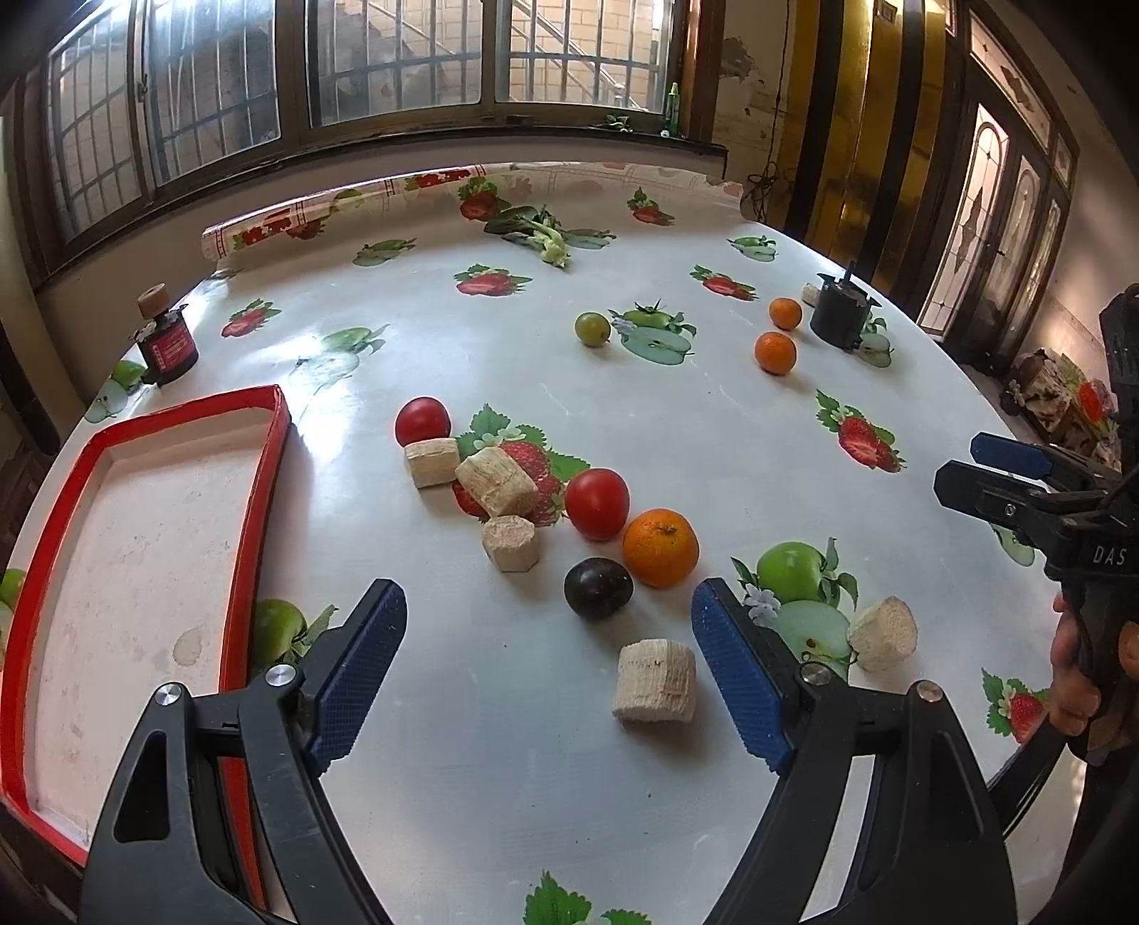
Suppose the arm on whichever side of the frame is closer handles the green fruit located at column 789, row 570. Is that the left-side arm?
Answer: no
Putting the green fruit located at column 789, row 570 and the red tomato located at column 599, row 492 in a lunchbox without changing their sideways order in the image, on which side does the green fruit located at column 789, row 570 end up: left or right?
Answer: right
